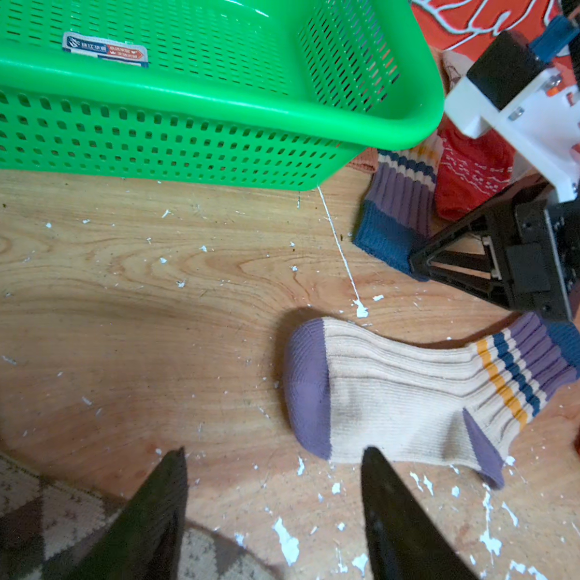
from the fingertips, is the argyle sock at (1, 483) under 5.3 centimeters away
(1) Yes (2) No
2
